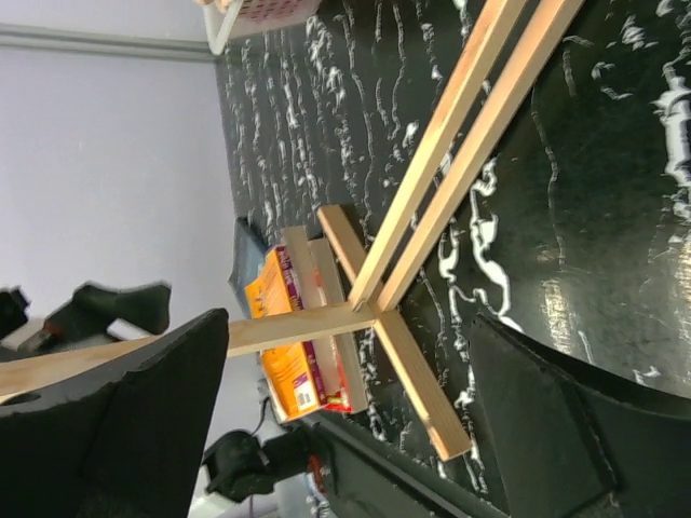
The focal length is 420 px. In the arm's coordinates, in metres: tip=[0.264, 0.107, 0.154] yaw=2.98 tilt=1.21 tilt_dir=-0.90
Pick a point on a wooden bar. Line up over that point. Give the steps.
Wooden bar: at (553, 16)
Going straight down, the gripper lands at: (598, 275)
Gap right in the picture ≈ -0.021 m
Gap up in the picture ≈ 0.124 m
Picture right, in the arm's axes = (cos(yaw), sin(yaw)) = (cos(2.98), sin(2.98)) = (-0.987, 0.161)
Picture up, in the arm's axes = (-sin(yaw), cos(yaw)) = (-0.161, -0.987)
Move = gap right × picture right + gap up × picture up = -0.021 × (-0.987, 0.161) + 0.124 × (-0.161, -0.987) = (0.001, -0.126) m
Target = tip + move = (0.264, 0.107) + (0.001, -0.126) = (0.265, -0.019) m
Length of the move = √(0.001² + (-0.126)²) = 0.126 m
Already lined up (within 0.02 m)? 0.126 ≥ 0.02, so no
